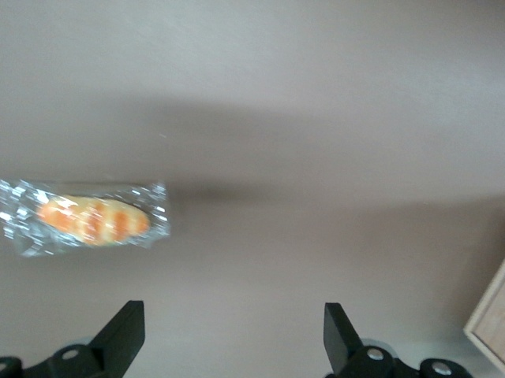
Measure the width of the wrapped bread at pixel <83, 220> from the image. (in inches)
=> I'd estimate 2.5 inches.
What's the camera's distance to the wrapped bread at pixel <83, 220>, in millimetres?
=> I'd estimate 404 millimetres.
